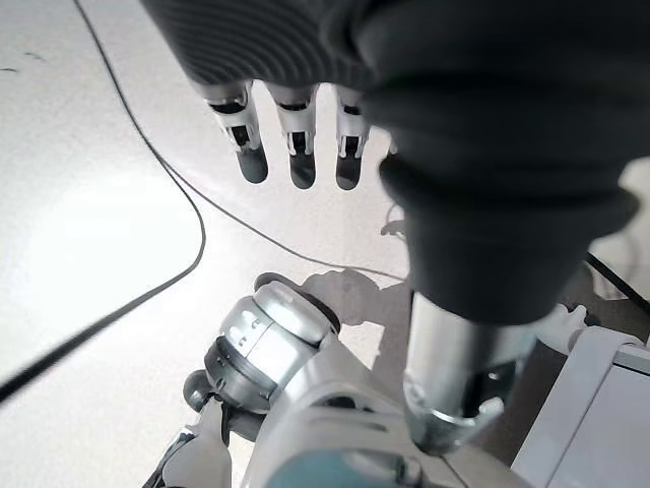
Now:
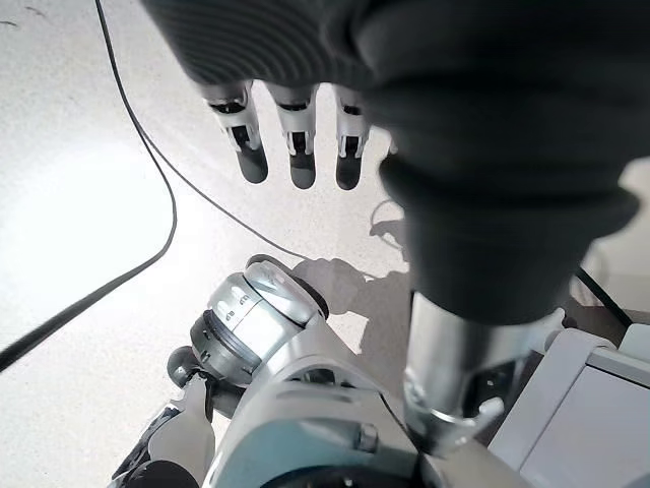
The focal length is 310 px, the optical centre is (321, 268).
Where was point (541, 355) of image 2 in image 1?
[565, 356]
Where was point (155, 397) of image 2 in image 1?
[173, 423]
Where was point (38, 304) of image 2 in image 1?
[54, 338]
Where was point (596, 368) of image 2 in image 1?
[623, 367]
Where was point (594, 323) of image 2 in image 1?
[619, 319]
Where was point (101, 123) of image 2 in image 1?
[104, 158]
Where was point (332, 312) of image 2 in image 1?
[346, 324]
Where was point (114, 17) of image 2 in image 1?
[109, 54]
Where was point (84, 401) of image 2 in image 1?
[105, 430]
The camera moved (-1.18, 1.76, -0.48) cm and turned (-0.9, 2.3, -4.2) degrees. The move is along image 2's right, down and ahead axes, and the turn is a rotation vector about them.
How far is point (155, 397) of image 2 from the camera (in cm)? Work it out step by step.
Same point in image 1: (173, 423)
Lens distortion: small
With the camera's turn undone = (173, 423) rotated by (0.9, -2.3, 4.2) degrees = (148, 408)
Disparity in y = 408 - 397 = 11 px
Pixels from centre = 408 - 268 = 140 px
Depth = (focal length * move down - pixels from centre * move ahead) / disparity = (310 * 1.76 - 140 * (-0.48)) / 11 = (545.6 - (-67.2)) / 11 = 612.8 / 11 = 55.7 cm
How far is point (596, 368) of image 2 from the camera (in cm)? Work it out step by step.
Same point in image 1: (623, 367)
Lens distortion: small
With the camera's turn undone = (623, 367) rotated by (0.9, -2.3, 4.2) degrees = (591, 379)
Disparity in y = 379 - 368 = 11 px
Pixels from centre = 379 - 268 = 111 px
Depth = (focal length * move down - pixels from centre * move ahead) / disparity = (310 * 1.76 - 111 * (-0.48)) / 11 = (545.6 - (-53.28)) / 11 = 598.88 / 11 = 54.4 cm
